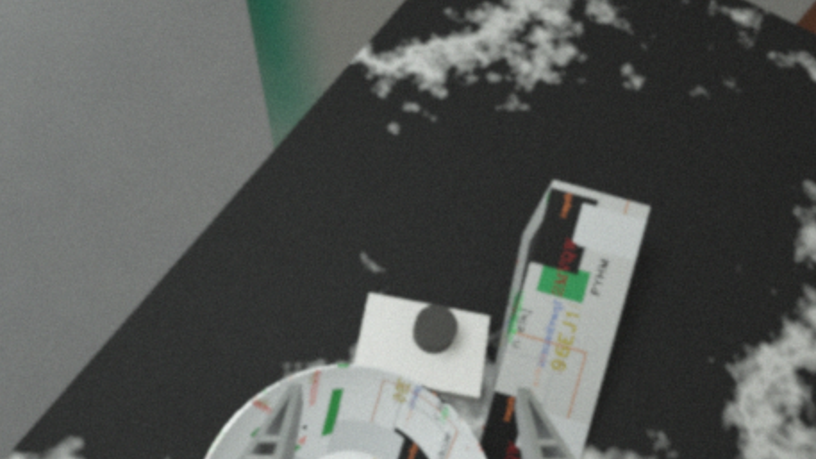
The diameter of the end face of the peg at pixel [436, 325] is 25 mm.
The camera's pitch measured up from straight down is 28°.
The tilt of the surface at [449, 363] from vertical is 89°.
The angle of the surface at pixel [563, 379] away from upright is 66°.
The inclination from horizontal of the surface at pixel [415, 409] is 60°.
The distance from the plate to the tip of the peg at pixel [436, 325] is 15 mm.
